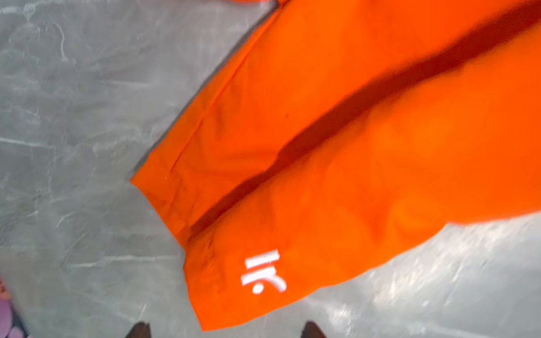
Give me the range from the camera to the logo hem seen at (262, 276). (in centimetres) 20.9 cm
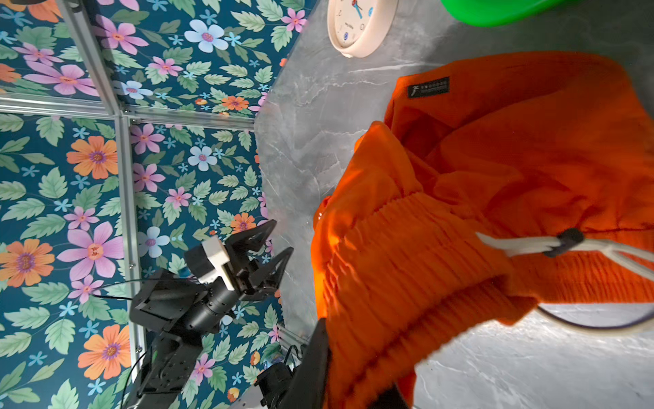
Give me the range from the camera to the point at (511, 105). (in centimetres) 18.8 cm
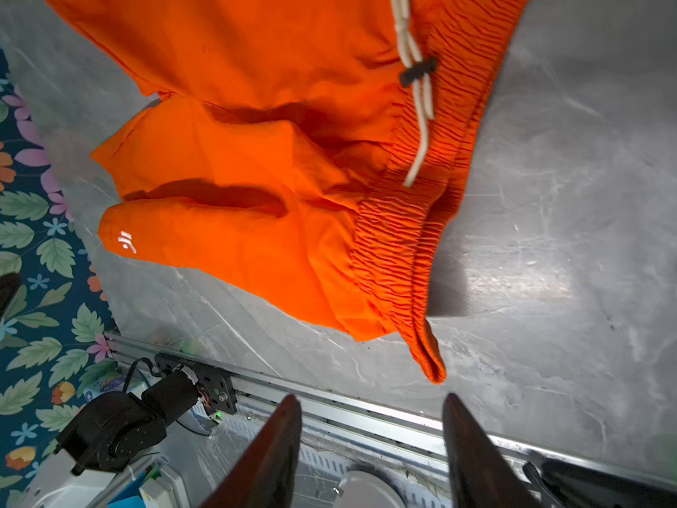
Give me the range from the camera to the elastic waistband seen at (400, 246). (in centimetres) 17.1 cm
